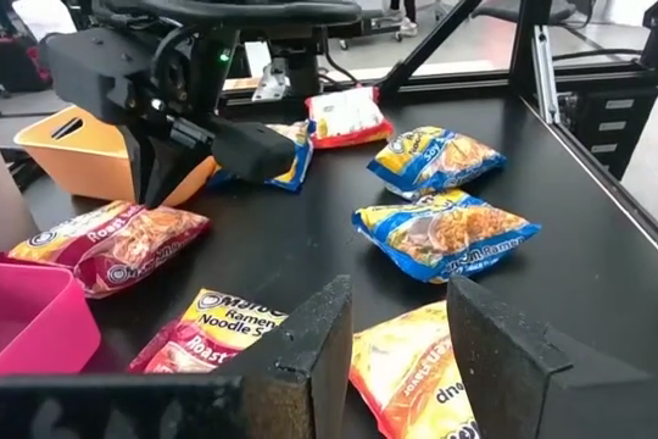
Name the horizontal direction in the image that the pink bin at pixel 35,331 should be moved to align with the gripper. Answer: right
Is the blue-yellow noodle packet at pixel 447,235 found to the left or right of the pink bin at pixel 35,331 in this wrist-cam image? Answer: right
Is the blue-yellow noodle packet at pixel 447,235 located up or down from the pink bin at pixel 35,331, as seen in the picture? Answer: up
